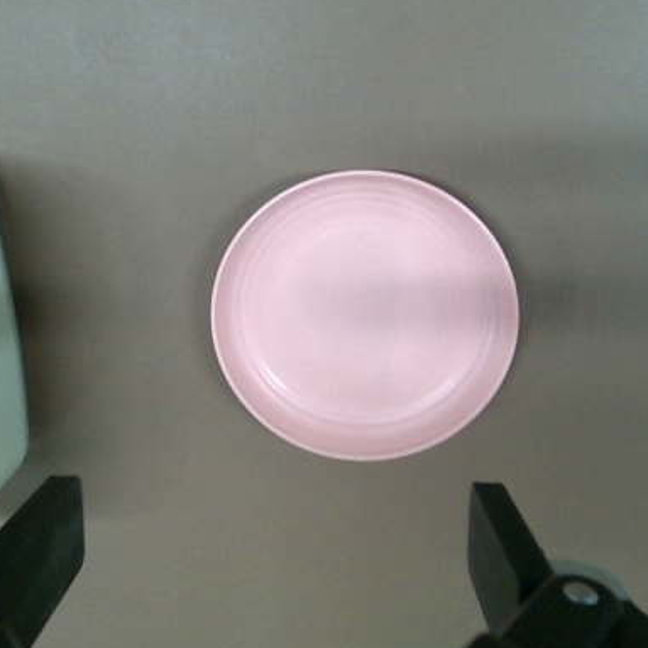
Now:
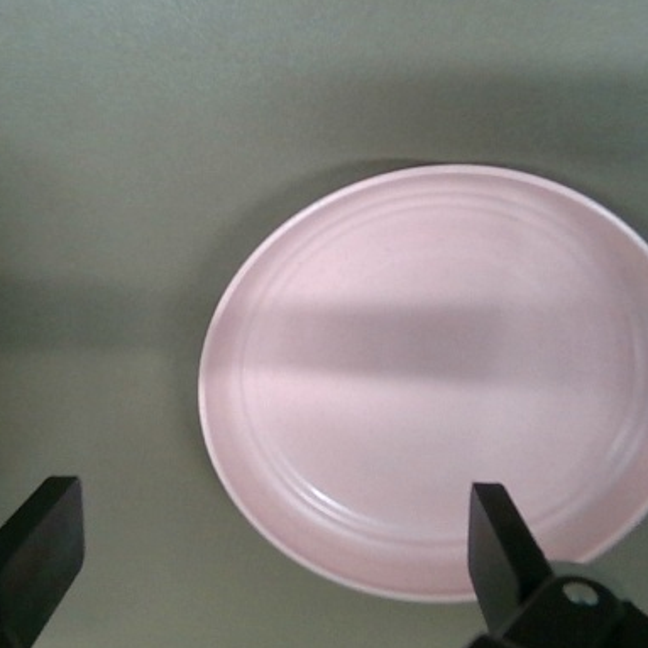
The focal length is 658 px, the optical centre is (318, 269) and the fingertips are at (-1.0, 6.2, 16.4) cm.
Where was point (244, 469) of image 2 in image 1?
[243, 377]
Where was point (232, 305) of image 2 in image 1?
[229, 265]
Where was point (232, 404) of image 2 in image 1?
[233, 332]
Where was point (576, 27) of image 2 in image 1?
[422, 90]
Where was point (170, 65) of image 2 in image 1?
[186, 122]
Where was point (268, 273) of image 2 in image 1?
[251, 243]
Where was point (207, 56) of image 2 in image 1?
[208, 116]
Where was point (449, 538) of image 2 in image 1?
[377, 422]
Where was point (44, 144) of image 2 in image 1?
[113, 174]
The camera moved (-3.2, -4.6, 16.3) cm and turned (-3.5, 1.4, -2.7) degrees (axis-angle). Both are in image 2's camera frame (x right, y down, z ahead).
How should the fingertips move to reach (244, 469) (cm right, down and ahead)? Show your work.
Match in image 1: (243, 377)
Lens distortion: small
Corrected for the turn = (243, 377) rotated by (3.5, -1.4, 2.7) degrees = (223, 332)
Disparity in y = 332 - 469 = -137 px
Pixels from centre = 332 - 269 = 63 px
Depth = (focal length * move down - pixels from centre * move ahead) / disparity = (658 * (-4.6) - 63 * 16.3) / (-137) = (-3026.8 - 1026.9) / (-137) = -4053.7 / (-137) = 29.6 cm
Right of the camera = (x - centre x) * depth / focal length = (244 - 318) * 29.6 / 658 = -3.3 cm
Down from the camera = (y - centre y) * depth / focal length = (469 - 269) * 29.6 / 658 = 9.0 cm
Offset = (right, down, depth) - fingertips = (-3.3, 9.0, 29.6) - (-1.0, 6.2, 16.4) = (-2.3, 2.8, 13.2) cm
Is that point where the fingertips would close? no
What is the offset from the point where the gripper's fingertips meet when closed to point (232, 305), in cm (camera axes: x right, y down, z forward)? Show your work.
Match in image 1: (229, 265)
Lens distortion: small
Corrected for the turn = (229, 265) rotated by (3.5, -1.4, 2.7) degrees = (214, 220)
Disparity in y = 220 - 305 = -85 px
Pixels from centre = 220 - 269 = -49 px
Depth = (focal length * move down - pixels from centre * move ahead) / disparity = (658 * (-4.6) - (-49) * 16.3) / (-85) = (-3026.8 - (-798.7)) / (-85) = -2228.1 / (-85) = 26.2 cm
Right of the camera = (x - centre x) * depth / focal length = (232 - 318) * 26.2 / 658 = -3.4 cm
Down from the camera = (y - centre y) * depth / focal length = (305 - 269) * 26.2 / 658 = 1.4 cm
Offset = (right, down, depth) - fingertips = (-3.4, 1.4, 26.2) - (-1.0, 6.2, 16.4) = (-2.4, -4.8, 9.8) cm
Is that point where the fingertips would close? no
